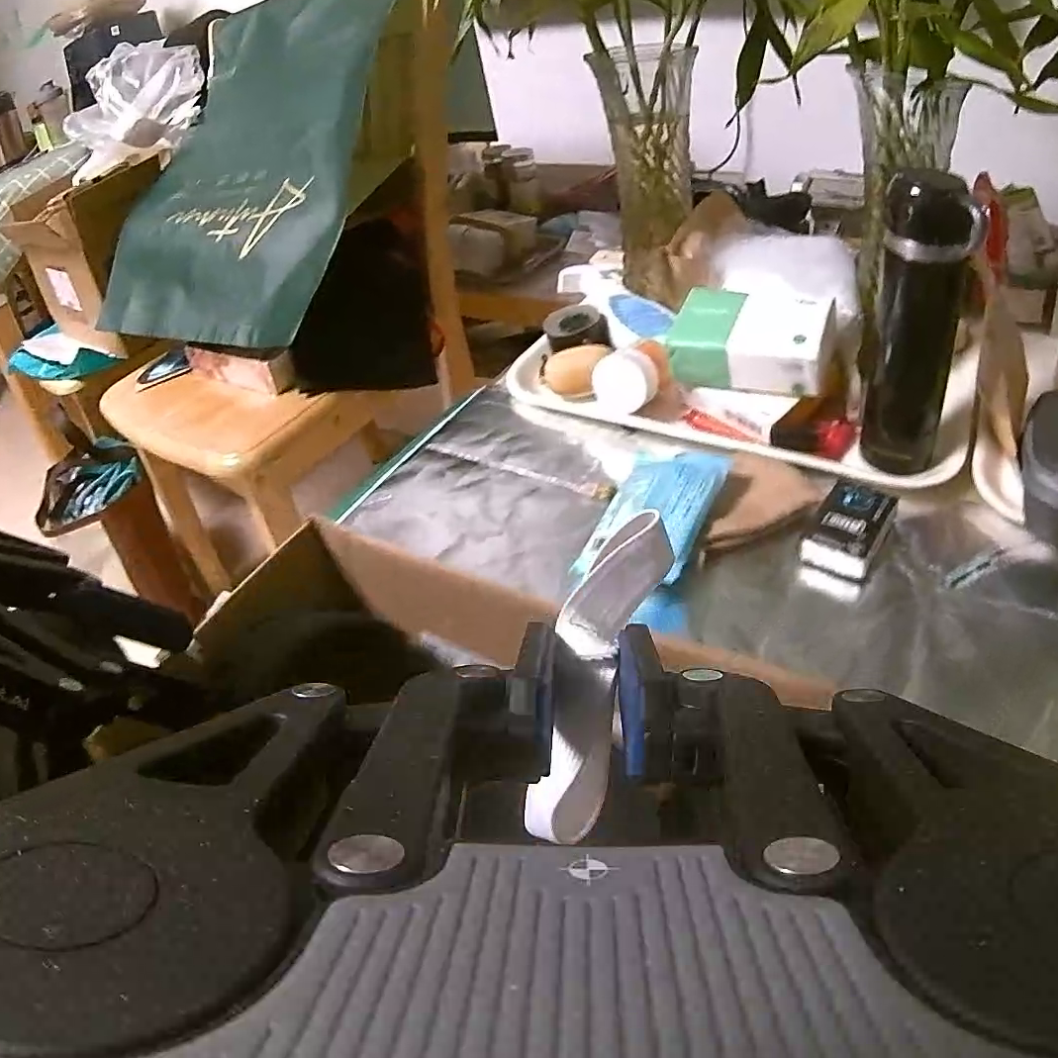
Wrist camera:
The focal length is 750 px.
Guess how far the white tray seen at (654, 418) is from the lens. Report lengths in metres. Somewhere near 0.656 m.
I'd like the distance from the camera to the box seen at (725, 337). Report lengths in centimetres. Around 59.9 cm.
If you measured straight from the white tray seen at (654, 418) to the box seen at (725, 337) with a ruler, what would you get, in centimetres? Straight line: 10.1 cm.
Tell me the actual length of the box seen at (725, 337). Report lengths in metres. 0.138 m, roughly.
